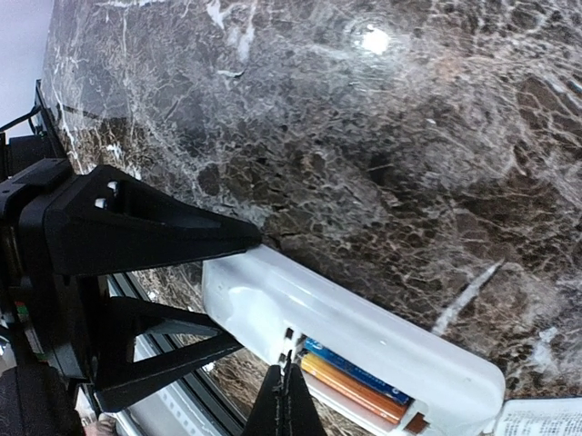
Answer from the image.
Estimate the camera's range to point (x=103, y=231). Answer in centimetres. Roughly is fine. around 8 cm
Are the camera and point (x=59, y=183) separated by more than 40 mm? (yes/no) yes
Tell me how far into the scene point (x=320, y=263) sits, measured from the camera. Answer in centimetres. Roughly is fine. around 12 cm
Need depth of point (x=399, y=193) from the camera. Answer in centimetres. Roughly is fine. around 9 cm
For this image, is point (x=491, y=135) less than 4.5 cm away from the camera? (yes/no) no
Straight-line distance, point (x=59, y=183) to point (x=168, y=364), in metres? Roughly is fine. around 0.09 m
